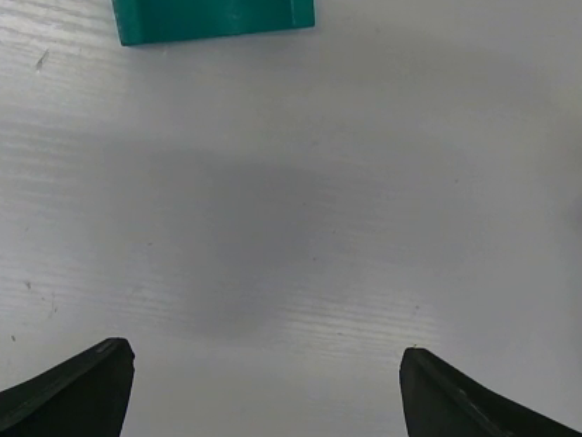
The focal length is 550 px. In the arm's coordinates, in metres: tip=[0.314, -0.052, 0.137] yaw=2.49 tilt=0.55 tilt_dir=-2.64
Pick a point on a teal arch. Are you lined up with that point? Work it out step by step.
Teal arch: pixel (211, 0)
Spot straight below the gripper: (209, 231)
Gap right in the image ≈ 0.002 m
Gap up in the image ≈ 0.097 m
Image right, in the arm's axes = (cos(yaw), sin(yaw)) = (cos(2.49), sin(2.49)) = (-0.795, 0.606)
Image up, in the arm's axes = (-sin(yaw), cos(yaw)) = (-0.606, -0.795)
Move = gap right * image right + gap up * image up = 0.002 * (-0.795, 0.606) + 0.097 * (-0.606, -0.795) = (-0.060, -0.076) m
Goal = tip + move = (0.314, -0.052) + (-0.060, -0.076) = (0.254, -0.128) m
Distance to move = sqrt((-0.060)^2 + (-0.076)^2) = 0.097 m
Lined up (within 0.02 m)? 0.097 >= 0.02, so no
